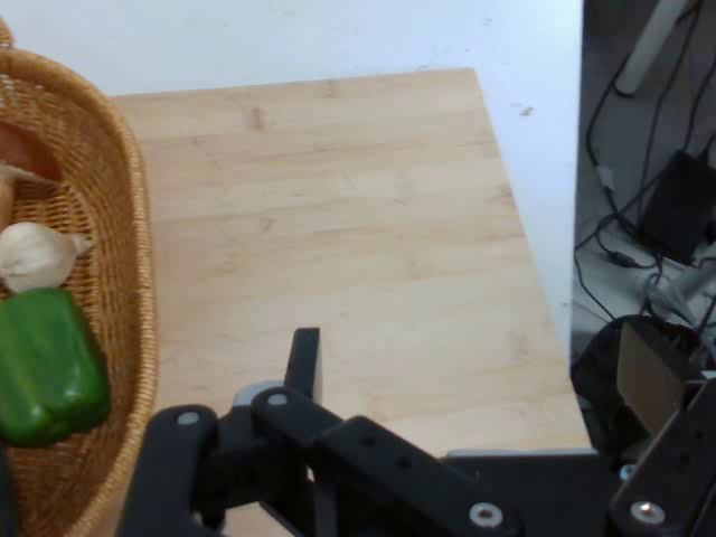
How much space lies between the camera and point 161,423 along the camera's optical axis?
128 millimetres

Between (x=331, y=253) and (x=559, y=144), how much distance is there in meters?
0.216

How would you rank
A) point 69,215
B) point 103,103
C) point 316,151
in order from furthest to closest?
point 316,151
point 69,215
point 103,103

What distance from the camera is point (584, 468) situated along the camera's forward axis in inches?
4.58

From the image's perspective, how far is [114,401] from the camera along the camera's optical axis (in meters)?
0.421

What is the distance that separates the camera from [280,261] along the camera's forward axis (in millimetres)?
486

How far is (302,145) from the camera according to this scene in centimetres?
53.3

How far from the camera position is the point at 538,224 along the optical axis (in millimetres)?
523

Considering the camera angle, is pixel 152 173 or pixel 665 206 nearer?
pixel 152 173

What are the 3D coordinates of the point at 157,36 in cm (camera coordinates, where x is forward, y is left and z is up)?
(57.2, 16.9, 19.4)

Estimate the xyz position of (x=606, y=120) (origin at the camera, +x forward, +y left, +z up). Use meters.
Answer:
(1.559, -0.567, 0.338)

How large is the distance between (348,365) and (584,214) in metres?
1.107

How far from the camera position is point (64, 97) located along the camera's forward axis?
0.473 meters

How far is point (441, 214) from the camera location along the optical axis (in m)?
0.515

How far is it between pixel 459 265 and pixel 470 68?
19.3 centimetres

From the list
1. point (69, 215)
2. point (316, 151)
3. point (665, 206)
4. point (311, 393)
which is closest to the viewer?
point (311, 393)

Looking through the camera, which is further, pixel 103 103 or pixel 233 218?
pixel 233 218

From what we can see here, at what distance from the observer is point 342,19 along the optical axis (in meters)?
0.599

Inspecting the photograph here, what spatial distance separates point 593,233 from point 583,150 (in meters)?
0.222

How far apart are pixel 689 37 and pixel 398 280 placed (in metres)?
1.512

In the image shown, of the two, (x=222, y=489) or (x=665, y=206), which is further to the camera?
(x=665, y=206)

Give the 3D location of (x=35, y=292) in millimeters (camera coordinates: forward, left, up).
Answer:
(390, 185, -14)

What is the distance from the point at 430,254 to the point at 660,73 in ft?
4.577
